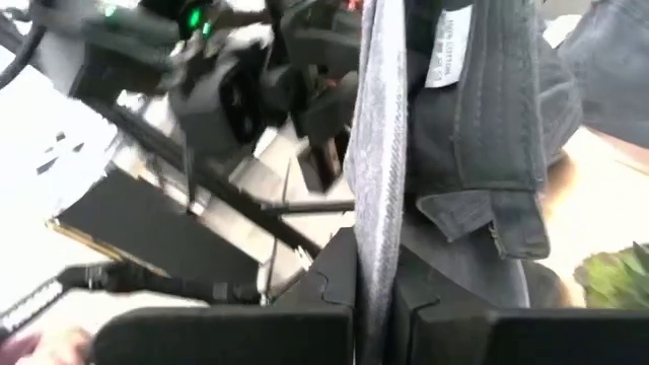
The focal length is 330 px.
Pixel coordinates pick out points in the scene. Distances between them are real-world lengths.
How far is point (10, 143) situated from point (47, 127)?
1.181ft

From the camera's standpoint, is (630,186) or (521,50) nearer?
(521,50)

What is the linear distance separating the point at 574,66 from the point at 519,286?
319 mm

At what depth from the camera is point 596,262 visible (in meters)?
0.305

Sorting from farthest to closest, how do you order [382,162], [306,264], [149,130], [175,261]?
[175,261]
[306,264]
[149,130]
[382,162]

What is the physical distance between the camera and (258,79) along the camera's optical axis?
20.9cm

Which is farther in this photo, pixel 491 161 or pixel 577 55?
pixel 577 55

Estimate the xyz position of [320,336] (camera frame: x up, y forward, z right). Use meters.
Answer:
(-0.016, 0.034, -0.001)

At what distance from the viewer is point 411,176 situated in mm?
114

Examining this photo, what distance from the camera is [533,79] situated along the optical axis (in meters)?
0.095

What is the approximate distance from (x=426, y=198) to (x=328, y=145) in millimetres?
135

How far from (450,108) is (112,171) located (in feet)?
10.742

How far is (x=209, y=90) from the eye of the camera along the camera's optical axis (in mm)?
175

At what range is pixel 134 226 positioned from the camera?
2.532 m

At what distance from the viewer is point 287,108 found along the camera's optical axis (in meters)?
0.215

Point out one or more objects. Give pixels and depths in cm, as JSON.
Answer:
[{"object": "white label", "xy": [445, 51], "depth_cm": 9.8}]

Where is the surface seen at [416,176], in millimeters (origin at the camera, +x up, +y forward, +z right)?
(3, 113, 31)

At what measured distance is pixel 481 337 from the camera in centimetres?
3.7
